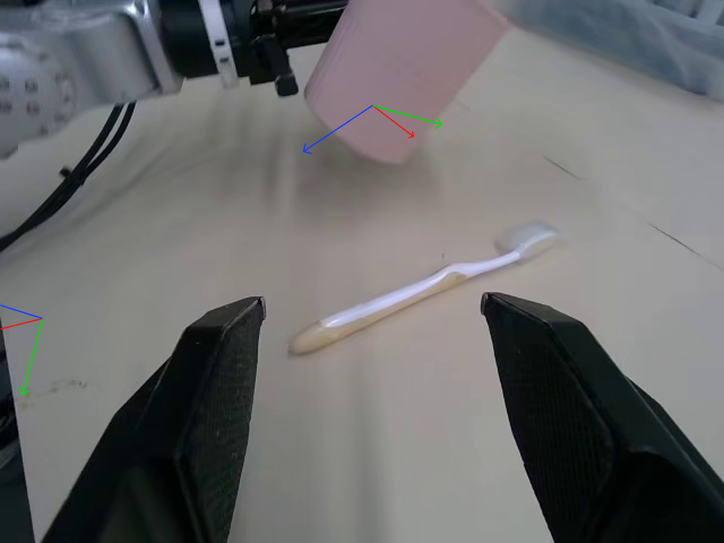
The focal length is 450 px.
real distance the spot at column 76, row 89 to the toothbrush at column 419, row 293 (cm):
22.3
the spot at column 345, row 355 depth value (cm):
24.8
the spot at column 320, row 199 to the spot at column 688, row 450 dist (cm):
29.0
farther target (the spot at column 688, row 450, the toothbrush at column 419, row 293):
toothbrush at column 419, row 293
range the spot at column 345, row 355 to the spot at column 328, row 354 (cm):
1.0
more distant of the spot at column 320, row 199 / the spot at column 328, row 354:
spot at column 320, row 199
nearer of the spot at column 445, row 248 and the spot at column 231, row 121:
spot at column 445, row 248
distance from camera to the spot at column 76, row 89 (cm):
24.5
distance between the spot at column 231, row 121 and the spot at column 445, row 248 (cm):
22.9
